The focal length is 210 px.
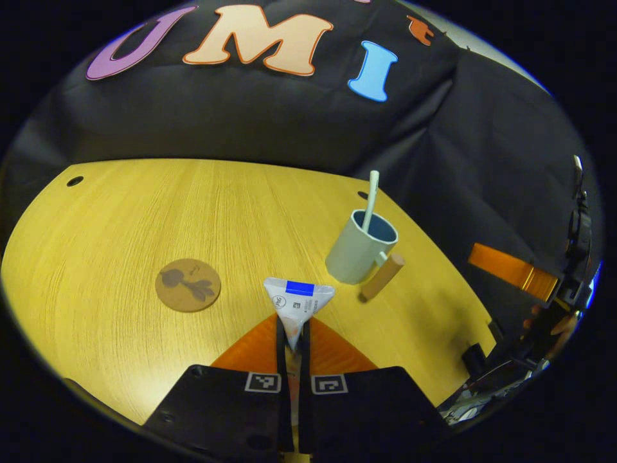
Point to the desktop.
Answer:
(98, 232)

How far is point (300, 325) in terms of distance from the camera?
12.1cm

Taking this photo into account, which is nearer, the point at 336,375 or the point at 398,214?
the point at 336,375

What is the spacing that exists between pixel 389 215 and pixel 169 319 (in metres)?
0.62

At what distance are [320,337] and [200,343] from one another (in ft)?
0.51

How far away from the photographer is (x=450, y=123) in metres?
0.59

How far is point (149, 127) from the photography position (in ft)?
1.14

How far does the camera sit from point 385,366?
0.641 feet

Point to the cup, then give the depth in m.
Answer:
(358, 251), 0.275 m

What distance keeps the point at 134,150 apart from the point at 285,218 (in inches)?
19.36

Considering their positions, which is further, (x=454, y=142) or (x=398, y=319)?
(x=454, y=142)

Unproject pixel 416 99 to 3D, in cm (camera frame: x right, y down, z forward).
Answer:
(44.0, -59.1, 56.9)

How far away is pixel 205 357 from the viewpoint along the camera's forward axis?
0.16 m

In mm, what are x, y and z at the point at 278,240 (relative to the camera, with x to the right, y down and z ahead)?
(-51, 18, 347)

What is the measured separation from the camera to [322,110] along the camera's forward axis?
527 mm

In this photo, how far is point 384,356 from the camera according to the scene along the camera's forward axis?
0.21m

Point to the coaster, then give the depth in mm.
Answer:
(187, 285), 222 mm

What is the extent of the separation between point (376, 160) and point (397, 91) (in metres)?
0.35

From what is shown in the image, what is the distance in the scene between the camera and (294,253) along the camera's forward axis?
33.2 centimetres

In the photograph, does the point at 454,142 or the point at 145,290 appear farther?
the point at 454,142
